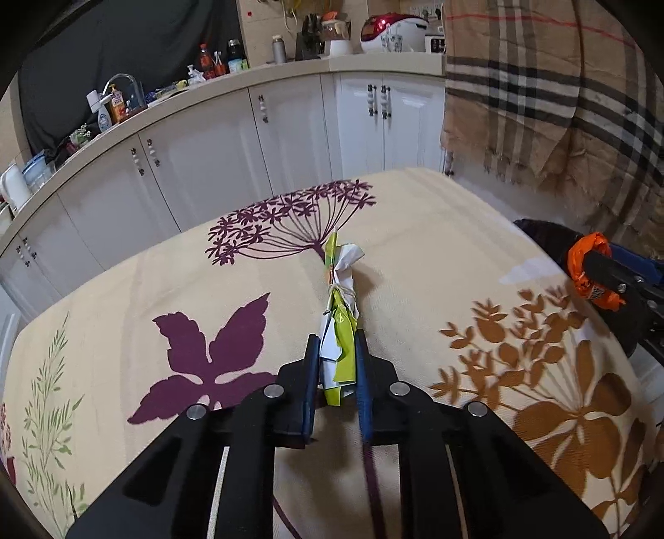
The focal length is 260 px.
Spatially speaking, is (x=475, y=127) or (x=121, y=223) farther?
(x=121, y=223)

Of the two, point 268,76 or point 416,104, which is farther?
point 268,76

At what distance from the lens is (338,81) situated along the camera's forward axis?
78.8 centimetres

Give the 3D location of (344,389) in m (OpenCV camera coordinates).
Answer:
(0.004, 0.047, 0.100)

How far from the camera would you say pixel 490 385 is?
0.110 m

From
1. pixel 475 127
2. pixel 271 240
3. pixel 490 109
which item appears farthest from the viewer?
pixel 475 127

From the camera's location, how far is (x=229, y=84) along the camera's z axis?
0.640m

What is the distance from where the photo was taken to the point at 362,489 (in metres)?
0.085

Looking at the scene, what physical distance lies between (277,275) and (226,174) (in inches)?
35.95

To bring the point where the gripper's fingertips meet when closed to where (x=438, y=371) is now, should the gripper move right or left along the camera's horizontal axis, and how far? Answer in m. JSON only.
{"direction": "right", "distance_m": 0.055}

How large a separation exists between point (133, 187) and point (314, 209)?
92.6 centimetres

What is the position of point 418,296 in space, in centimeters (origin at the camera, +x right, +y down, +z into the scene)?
(5.2, 1.1, 15.6)

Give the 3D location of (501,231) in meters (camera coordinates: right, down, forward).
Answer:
(0.147, -0.042, 0.190)

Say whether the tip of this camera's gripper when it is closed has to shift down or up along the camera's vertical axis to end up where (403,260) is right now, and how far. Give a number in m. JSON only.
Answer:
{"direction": "up", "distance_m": 0.047}

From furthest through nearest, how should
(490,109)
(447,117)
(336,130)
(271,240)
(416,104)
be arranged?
(336,130) → (416,104) → (447,117) → (490,109) → (271,240)

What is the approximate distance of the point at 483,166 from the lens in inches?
17.55

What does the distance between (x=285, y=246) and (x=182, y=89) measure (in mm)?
984

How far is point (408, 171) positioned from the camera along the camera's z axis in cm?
27.1

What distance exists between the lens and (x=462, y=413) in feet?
0.203

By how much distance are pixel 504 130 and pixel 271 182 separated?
0.916 metres

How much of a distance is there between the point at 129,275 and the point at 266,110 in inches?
34.28

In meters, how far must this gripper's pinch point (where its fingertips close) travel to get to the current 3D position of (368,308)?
0.035

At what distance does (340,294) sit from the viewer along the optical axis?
126 millimetres

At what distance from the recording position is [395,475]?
88mm

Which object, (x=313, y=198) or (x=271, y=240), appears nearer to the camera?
(x=271, y=240)

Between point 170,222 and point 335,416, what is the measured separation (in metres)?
1.070

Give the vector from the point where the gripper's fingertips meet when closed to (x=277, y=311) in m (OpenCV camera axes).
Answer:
(-0.037, -0.013, 0.028)
